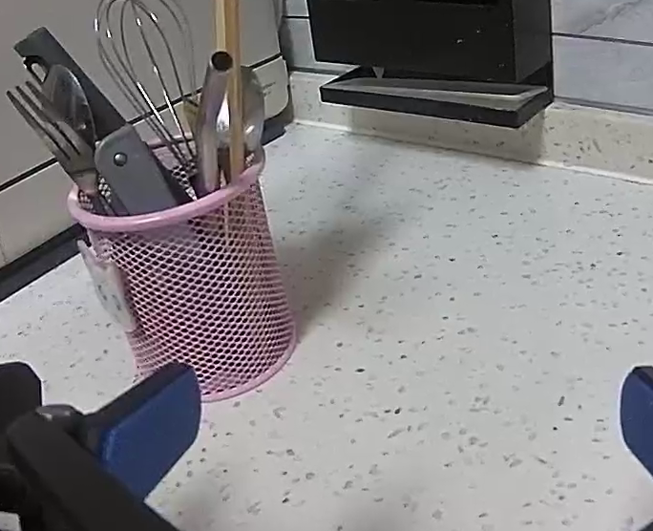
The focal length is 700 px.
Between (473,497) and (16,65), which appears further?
(16,65)

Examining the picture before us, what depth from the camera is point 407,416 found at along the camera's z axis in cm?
28.8

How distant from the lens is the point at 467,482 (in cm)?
25.3

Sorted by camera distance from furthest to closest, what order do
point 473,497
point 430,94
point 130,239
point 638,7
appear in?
point 430,94, point 638,7, point 130,239, point 473,497

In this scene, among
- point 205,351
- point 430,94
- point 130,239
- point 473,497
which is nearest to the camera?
point 473,497

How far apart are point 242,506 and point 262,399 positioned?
0.060 meters

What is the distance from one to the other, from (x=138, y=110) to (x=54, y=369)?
0.194m

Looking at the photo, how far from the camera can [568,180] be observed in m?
0.434

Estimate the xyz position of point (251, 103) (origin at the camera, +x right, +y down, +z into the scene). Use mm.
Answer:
(-33, -70, 304)

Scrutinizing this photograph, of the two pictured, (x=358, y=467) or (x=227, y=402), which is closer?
(x=358, y=467)

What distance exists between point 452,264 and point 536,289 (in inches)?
2.01

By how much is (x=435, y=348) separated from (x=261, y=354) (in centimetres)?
7.9

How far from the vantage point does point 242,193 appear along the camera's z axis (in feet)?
0.933

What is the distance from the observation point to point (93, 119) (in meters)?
0.283

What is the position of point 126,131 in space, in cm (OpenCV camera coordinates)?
(-8.3, -5.4, 28.3)

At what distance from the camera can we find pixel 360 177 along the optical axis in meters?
0.485

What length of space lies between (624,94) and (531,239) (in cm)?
11.9

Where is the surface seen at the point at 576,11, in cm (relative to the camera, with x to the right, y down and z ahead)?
(15.3, -15.6, 40.2)

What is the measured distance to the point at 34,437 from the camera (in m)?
0.089

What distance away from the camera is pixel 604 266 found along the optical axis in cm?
35.0

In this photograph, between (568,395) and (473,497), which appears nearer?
(473,497)

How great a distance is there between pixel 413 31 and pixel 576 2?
10.4 centimetres

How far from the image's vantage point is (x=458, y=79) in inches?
17.03
